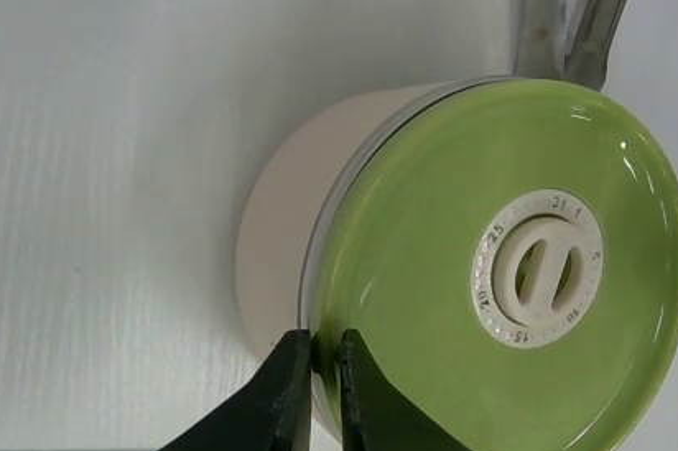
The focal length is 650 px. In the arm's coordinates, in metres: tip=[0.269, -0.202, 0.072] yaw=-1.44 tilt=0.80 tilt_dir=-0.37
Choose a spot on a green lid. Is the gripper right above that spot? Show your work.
Green lid: at (540, 382)
Spot straight below the gripper: (250, 301)
Error right in the picture: about 0.062 m
Error up in the picture: about -0.017 m
Picture right, in the arm's axes = (cos(yaw), sin(yaw)) = (cos(-1.44), sin(-1.44)) = (0.130, -0.991)
Picture up, in the arm's axes = (-sin(yaw), cos(yaw)) = (0.991, 0.130)
Move = error right * picture right + error up * picture up = 0.062 * (0.130, -0.991) + (-0.017) * (0.991, 0.130) = (-0.009, -0.064) m
New position = tip + move = (0.269, -0.202) + (-0.009, -0.064) = (0.260, -0.266) m
Distance to move = sqrt((-0.009)^2 + (-0.064)^2) = 0.065 m
Lined up (within 0.02 m)? 0.065 >= 0.02, so no
